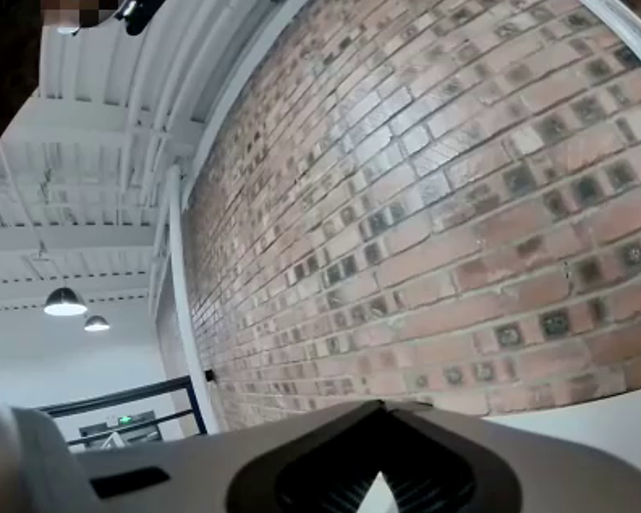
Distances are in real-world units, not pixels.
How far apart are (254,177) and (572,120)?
1061 millimetres

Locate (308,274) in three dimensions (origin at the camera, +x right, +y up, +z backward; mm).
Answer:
(-37, -53, -744)

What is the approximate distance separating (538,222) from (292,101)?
895mm

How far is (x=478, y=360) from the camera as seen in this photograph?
356 mm

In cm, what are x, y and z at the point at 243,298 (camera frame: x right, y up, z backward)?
(-35.9, -18.8, -113.8)

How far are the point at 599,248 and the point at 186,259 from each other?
8.354ft

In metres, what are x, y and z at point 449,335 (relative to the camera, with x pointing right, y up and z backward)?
(0.240, -0.151, -0.404)

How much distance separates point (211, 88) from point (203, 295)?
5.458ft

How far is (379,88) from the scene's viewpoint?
55.2 centimetres

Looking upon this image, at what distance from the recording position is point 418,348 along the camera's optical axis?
455 mm

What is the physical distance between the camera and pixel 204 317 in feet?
5.75

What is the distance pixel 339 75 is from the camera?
671mm

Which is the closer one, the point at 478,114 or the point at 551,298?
the point at 551,298

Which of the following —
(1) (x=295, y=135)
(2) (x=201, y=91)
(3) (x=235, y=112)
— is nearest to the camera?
(1) (x=295, y=135)

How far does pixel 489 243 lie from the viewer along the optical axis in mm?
353

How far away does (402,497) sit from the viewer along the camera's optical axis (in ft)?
0.23

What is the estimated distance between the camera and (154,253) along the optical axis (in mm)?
3215

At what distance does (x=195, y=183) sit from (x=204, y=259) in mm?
706

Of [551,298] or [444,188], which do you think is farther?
[444,188]

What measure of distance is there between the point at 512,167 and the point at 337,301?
506mm

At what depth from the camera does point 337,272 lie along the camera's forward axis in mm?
646

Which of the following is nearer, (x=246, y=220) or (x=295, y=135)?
(x=295, y=135)

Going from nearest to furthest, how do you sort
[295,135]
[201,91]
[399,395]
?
[399,395], [295,135], [201,91]
